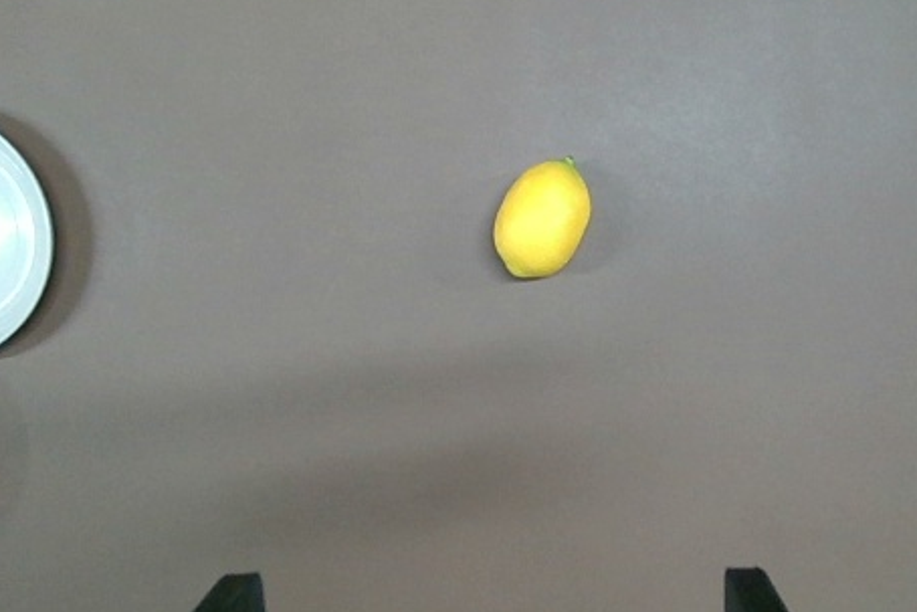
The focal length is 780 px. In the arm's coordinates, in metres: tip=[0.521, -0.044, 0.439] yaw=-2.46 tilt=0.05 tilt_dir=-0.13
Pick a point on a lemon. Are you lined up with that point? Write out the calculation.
Lemon: at (546, 211)
Spot straight below the gripper: (550, 330)
Offset right in the picture ≈ 0.000 m
Offset up in the picture ≈ 0.089 m
Picture right, in the arm's axes = (cos(yaw), sin(yaw)) = (cos(-2.46), sin(-2.46)) = (-0.777, -0.630)
Picture up, in the arm's axes = (-sin(yaw), cos(yaw)) = (0.630, -0.777)
Move = offset right · picture right + offset up · picture up = 0.000 · (-0.777, -0.630) + 0.089 · (0.630, -0.777) = (0.056, -0.069) m
New position = tip + move = (0.521, -0.044) + (0.056, -0.069) = (0.577, -0.113) m
Length of the move = √(0.056² + (-0.069)²) = 0.089 m
Lined up (within 0.02 m)? 0.089 ≥ 0.02, so no
